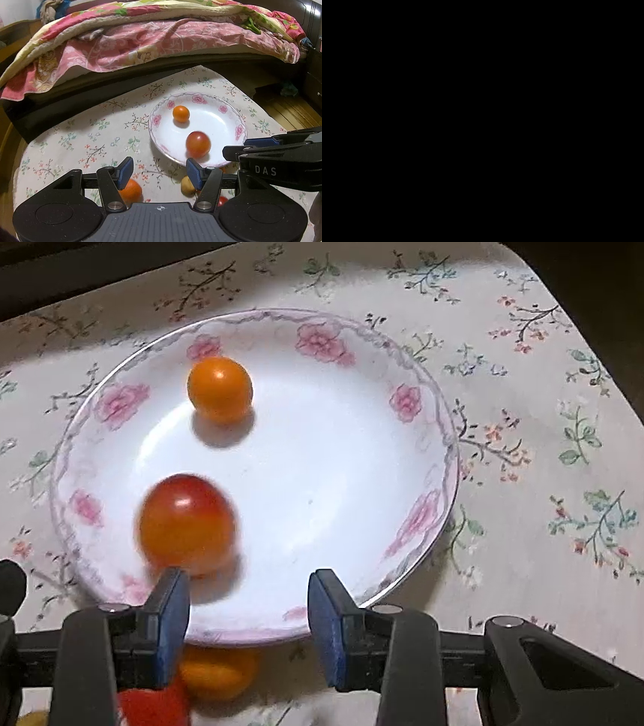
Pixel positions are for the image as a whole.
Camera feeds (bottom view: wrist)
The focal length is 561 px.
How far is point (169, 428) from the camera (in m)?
0.294
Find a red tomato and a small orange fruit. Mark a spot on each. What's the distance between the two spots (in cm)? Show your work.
Red tomato: pixel (187, 525), depth ≈ 22.1 cm
Small orange fruit: pixel (219, 389), depth ≈ 27.7 cm
Difference in the image plane ≈ 6.1 cm
Depth difference = 27.7 - 22.1 = 5.6 cm
Straight-line distance = √(difference in the image plane² + depth difference²) = √(6.1² + 5.6²) = 8.3 cm
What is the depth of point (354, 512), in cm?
24.7
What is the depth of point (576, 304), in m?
0.410
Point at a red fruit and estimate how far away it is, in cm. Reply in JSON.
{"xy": [159, 713], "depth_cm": 19.2}
